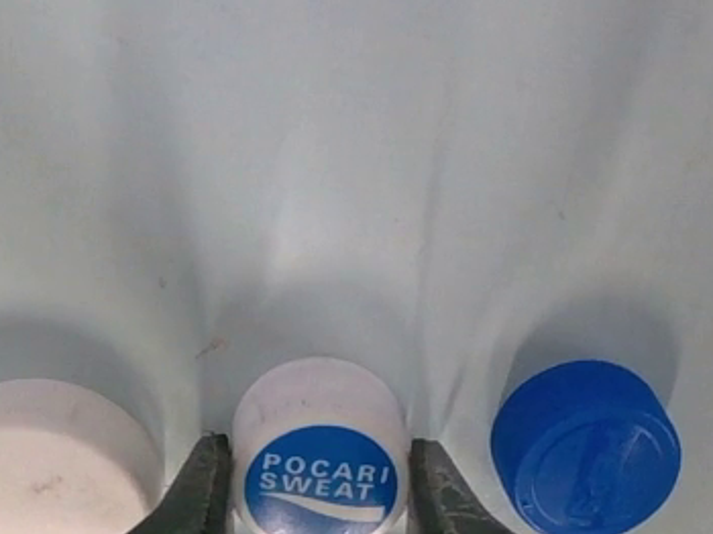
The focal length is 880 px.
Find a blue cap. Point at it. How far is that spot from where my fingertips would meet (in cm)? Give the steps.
Where the fingertips would meet: at (332, 457), depth: about 14.9 cm
Blue cap: at (583, 433), depth: about 14.3 cm
Forward = object depth - fingertip depth = 14.3 - 14.9 = -0.6 cm
Right of the fingertips: about 4.1 cm
Down from the fingertips: about -0.5 cm
Distance = sqrt(forward^2 + right^2 + down^2) = sqrt((-0.6)^2 + 4.1^2 + (-0.5)^2) = 4.2 cm
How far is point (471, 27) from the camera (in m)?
0.122
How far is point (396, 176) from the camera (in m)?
0.131
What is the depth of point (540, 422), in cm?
14.4
